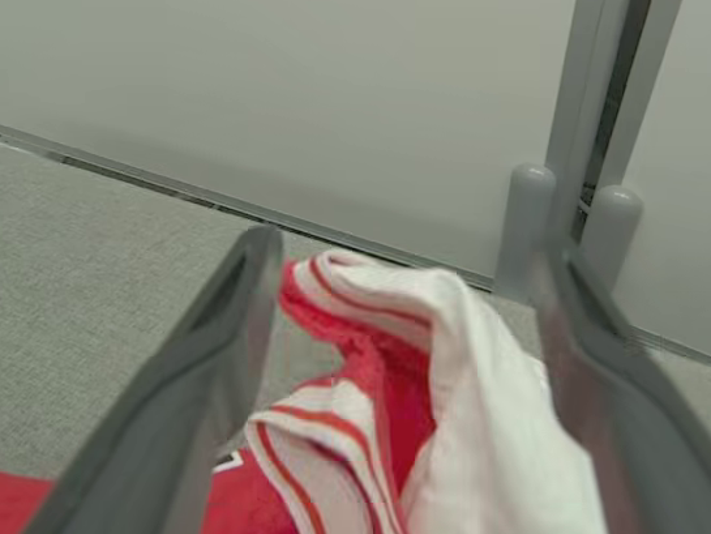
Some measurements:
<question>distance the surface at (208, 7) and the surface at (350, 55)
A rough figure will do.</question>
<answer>13 cm</answer>
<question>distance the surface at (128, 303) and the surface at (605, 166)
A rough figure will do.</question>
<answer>35 cm</answer>
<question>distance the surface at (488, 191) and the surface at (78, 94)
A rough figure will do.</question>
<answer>46 cm</answer>
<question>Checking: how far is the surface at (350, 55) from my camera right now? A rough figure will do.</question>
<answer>51 cm</answer>
